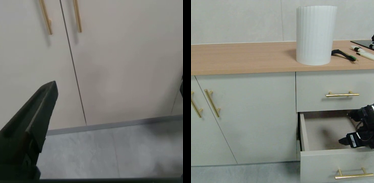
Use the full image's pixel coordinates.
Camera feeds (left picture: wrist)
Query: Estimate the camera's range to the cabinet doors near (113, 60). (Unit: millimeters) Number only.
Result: 565
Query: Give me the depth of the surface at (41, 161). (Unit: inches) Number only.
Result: 32.4
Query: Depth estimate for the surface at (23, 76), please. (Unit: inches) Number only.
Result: 22.8
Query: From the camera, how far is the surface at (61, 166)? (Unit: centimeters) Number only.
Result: 79.7
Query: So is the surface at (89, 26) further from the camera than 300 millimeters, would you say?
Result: yes
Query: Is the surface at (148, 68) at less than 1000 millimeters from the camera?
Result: yes
